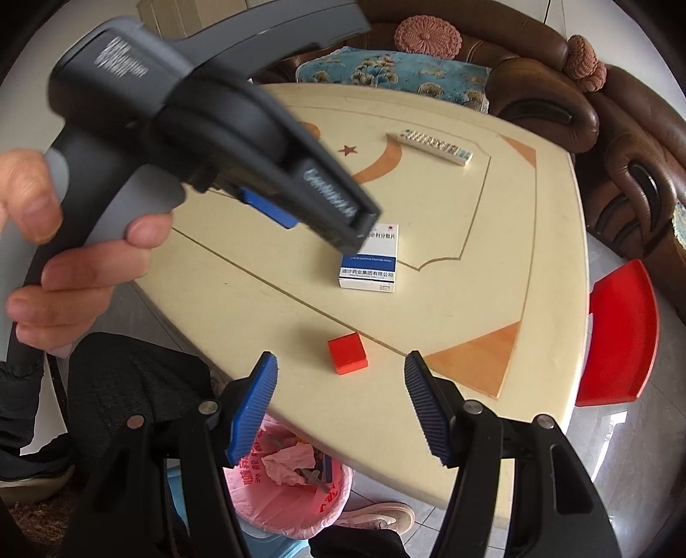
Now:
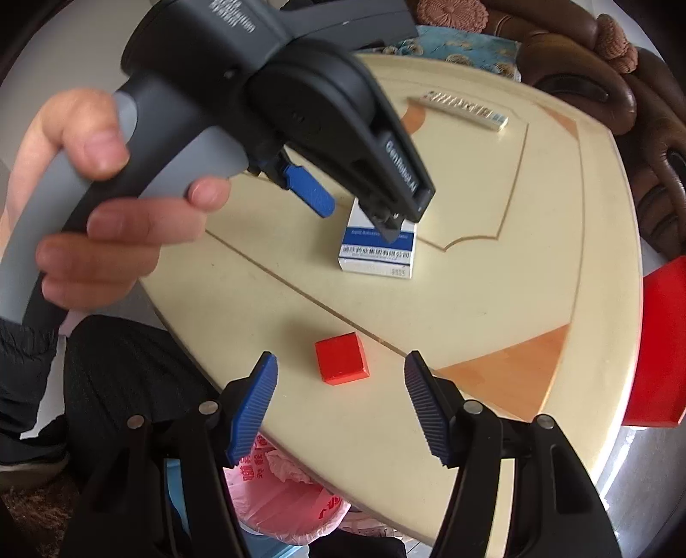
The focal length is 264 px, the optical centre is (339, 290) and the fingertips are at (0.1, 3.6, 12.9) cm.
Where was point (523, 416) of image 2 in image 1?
[486, 392]
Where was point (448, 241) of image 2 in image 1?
[421, 263]
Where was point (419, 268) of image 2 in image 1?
[401, 284]
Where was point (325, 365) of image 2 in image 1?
[336, 358]
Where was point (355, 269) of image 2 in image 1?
[352, 286]
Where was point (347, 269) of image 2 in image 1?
[345, 286]
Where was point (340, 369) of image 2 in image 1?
[347, 362]
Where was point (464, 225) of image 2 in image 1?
[433, 249]
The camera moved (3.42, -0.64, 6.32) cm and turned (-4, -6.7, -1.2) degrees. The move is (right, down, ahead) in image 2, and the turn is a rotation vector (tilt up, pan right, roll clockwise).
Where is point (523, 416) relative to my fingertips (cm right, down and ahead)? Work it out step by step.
Match in image 1: (486, 392)
Lens distortion: too large to triangulate
Estimated depth ≈ 15.2 cm
Right of the camera ≈ 14.4 cm
Down from the camera ≈ 9.9 cm
Offset = (right, down, depth) − fingertips = (14.4, 9.9, 15.2) − (0.1, 3.6, 12.9) = (14.3, 6.3, 2.3) cm
Between the fingers? no
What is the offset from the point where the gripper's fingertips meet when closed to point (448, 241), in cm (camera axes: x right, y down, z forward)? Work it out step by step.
Match in image 1: (421, 263)
Lens distortion: too large to triangulate
Estimated depth ≈ 22.7 cm
Right of the camera ≈ 10.1 cm
Down from the camera ≈ -4.5 cm
Offset = (right, down, depth) − fingertips = (10.1, -4.5, 22.7) − (0.1, 3.6, 12.9) = (10.0, -8.1, 9.8) cm
Between the fingers? no
